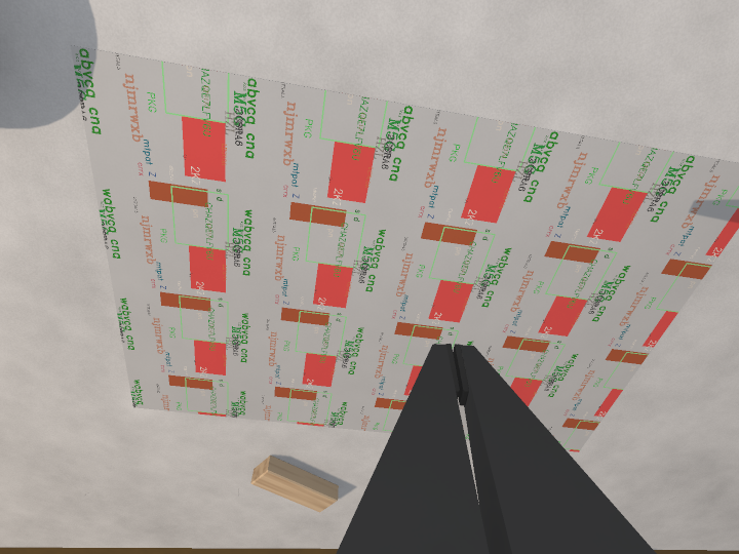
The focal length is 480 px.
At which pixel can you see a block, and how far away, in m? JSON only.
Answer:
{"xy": [295, 484], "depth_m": 0.328}

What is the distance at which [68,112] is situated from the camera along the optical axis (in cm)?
19.3

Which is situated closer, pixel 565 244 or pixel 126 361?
pixel 565 244

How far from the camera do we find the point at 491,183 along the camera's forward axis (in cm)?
21.2

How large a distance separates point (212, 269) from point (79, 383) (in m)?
0.126

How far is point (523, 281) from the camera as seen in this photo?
9.62 inches

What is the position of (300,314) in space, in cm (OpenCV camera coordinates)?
(-3.7, 2.0, 25.6)

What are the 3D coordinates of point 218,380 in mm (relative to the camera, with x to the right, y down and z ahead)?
(-90, 62, 285)

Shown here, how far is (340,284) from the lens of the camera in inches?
9.62

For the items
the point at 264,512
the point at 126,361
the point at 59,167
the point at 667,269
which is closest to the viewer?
the point at 59,167

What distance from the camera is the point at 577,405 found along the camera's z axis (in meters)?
0.302

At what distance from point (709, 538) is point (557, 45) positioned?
1.438 feet

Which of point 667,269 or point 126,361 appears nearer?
point 667,269

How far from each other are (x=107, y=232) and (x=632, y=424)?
0.331 meters

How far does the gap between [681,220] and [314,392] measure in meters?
0.216

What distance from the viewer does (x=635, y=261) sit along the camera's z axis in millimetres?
238

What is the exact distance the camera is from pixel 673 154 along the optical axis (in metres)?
0.206

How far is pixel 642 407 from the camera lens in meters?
0.304
